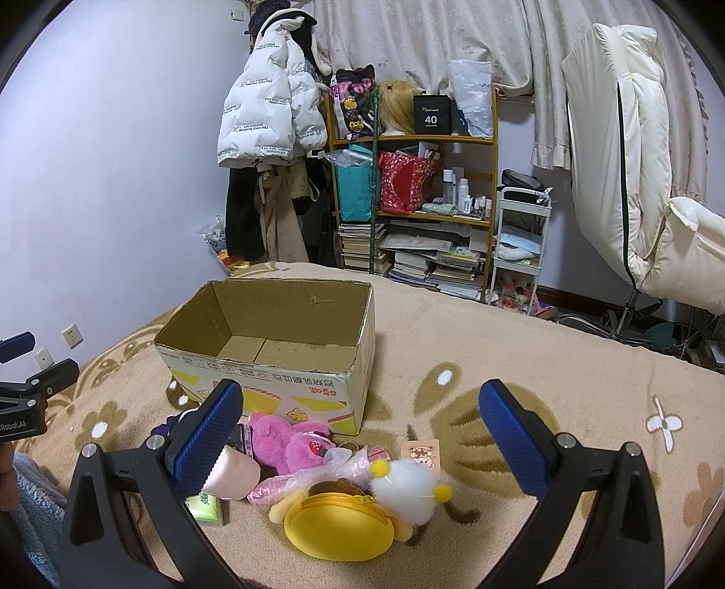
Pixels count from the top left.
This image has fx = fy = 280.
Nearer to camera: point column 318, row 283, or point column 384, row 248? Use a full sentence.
Of point column 384, row 248 and point column 318, row 283, the one nearer the lens is point column 318, row 283.
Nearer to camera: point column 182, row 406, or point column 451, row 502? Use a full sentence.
Of point column 451, row 502 and point column 182, row 406, the one nearer the lens is point column 451, row 502.
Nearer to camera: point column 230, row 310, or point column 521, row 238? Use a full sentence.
Of point column 521, row 238 and point column 230, row 310, the one nearer the lens is point column 230, row 310.
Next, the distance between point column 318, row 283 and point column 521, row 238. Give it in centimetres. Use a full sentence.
The real-world distance between point column 318, row 283 and point column 521, row 238 is approximately 94.5 centimetres.
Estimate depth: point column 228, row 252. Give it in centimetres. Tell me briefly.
Point column 228, row 252 is at a depth of 123.9 centimetres.
